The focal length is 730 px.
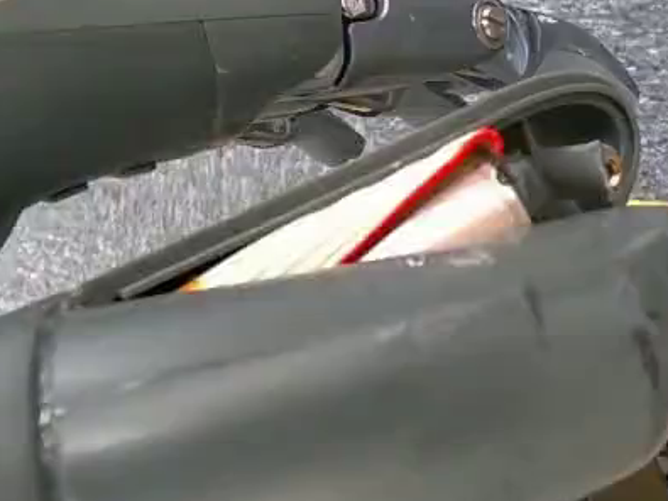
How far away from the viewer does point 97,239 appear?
926mm

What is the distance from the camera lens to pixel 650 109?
557mm

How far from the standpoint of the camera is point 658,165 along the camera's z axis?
557mm

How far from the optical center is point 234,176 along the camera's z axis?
0.81m

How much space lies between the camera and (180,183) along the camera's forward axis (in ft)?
2.79
